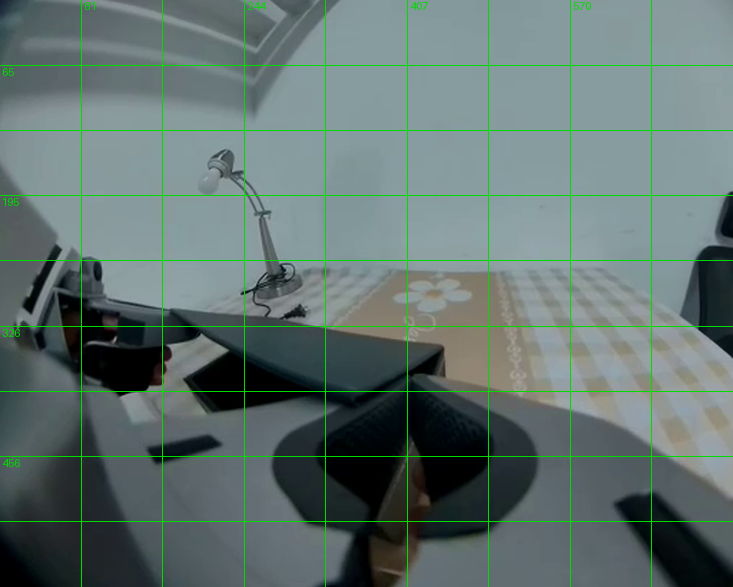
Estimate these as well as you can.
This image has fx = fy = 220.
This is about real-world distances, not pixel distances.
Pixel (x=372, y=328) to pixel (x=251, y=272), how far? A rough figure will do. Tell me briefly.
Looks like 681mm.

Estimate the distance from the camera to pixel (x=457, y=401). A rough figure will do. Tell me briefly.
Maybe 75mm.

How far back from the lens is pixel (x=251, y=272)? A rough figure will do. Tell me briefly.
It's about 851mm away.

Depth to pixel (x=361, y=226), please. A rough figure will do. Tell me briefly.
I'd say 687mm.

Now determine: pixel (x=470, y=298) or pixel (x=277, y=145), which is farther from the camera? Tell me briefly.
Pixel (x=277, y=145) is the more distant one.

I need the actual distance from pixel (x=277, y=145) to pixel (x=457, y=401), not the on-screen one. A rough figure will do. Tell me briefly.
approx 972mm

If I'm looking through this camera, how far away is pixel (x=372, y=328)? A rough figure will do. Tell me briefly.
390mm or so.

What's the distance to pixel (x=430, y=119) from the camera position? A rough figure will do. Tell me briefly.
The camera is 462mm from pixel (x=430, y=119).

